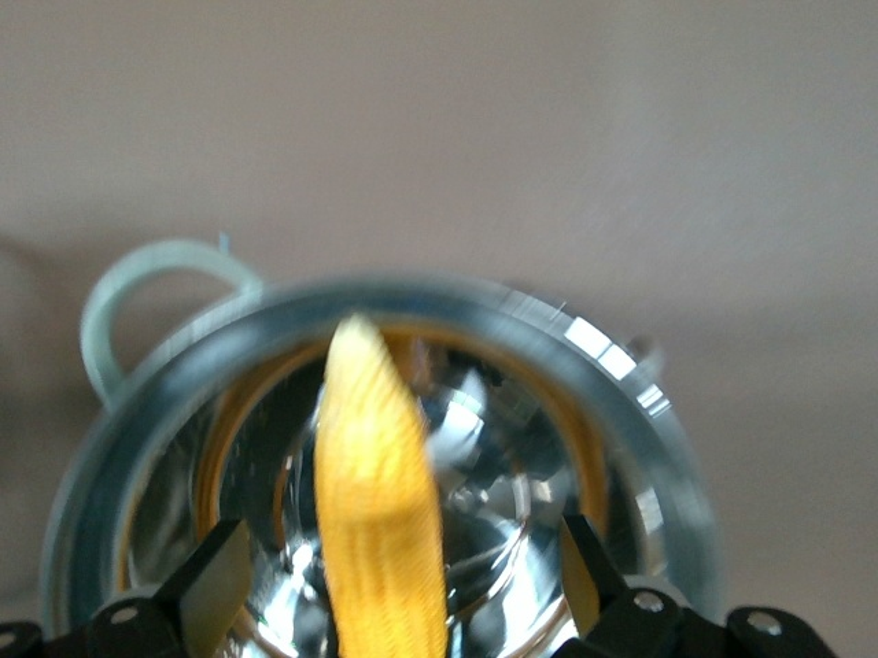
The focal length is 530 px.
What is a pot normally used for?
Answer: It is normally used for cooking food.
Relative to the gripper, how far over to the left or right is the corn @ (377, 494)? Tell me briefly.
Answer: It comes to 0.013 m to the left.
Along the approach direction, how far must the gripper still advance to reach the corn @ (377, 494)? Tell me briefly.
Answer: Looks like 0.034 m.
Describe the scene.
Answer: A yellow ear of corn is held over or in a shiny metal pot, between the two dark jaws of a gripper. The pot has a pale green loop handle and sits on a plain beige-brown surface. The picture is a little blurry.
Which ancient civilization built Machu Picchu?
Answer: The Inca built Machu Picchu.
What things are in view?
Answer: Corn, a metal pot and gripper jaws.
